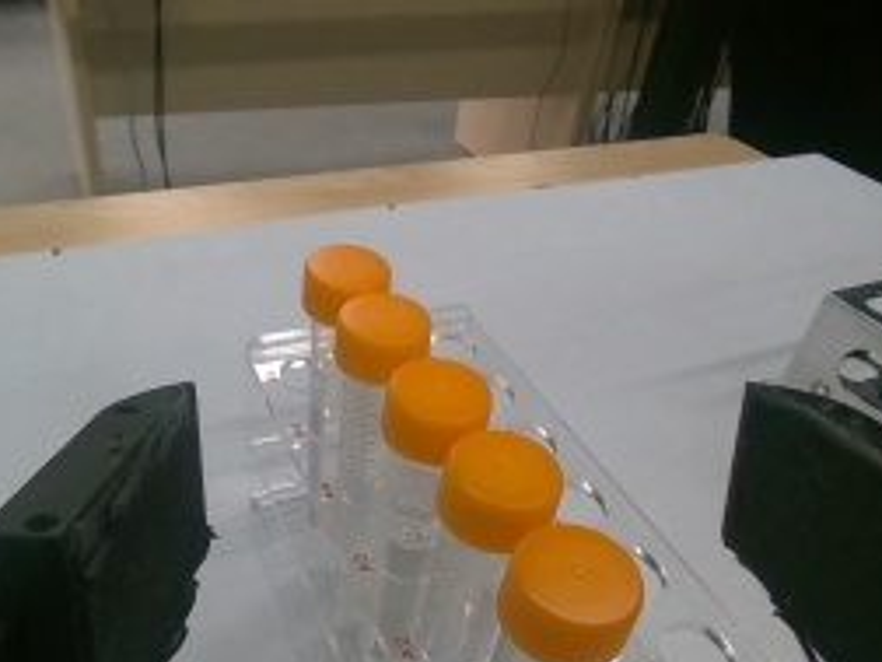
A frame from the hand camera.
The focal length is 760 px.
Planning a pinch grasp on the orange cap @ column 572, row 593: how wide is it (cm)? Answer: 2 centimetres
